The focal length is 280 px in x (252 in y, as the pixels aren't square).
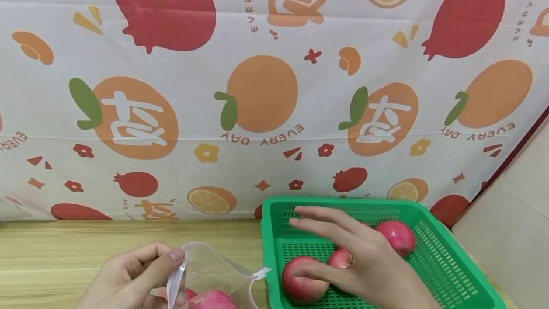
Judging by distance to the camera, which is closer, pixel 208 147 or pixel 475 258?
pixel 208 147

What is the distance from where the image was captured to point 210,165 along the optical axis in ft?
1.62

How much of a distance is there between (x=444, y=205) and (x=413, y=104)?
34.3cm

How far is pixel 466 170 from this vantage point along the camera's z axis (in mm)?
613

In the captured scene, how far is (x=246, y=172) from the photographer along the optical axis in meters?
0.52

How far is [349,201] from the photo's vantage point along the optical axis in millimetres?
603

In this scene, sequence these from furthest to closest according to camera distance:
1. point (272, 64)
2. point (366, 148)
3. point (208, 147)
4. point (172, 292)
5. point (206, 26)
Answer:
point (366, 148), point (208, 147), point (272, 64), point (206, 26), point (172, 292)

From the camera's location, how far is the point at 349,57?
41.0 centimetres

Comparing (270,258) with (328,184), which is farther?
(328,184)

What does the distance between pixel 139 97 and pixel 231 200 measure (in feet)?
0.91

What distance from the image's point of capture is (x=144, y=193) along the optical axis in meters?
0.52

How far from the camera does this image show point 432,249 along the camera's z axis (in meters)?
0.53

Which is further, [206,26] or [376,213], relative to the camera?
[376,213]

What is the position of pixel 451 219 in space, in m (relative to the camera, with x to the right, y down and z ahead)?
(0.440, 0.181, 0.684)

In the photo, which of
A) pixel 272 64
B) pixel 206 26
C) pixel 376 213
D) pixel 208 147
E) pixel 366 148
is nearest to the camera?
pixel 206 26

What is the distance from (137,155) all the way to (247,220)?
28.3 cm

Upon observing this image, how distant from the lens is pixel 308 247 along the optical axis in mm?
567

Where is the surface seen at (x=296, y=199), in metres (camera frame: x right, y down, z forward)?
(0.046, 0.106, 0.585)

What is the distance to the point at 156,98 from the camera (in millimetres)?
405

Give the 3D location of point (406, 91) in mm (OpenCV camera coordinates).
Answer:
(220, -116, 474)

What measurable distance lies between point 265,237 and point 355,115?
0.27 m

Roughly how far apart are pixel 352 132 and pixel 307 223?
0.27m

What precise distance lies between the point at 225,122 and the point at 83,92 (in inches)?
7.84
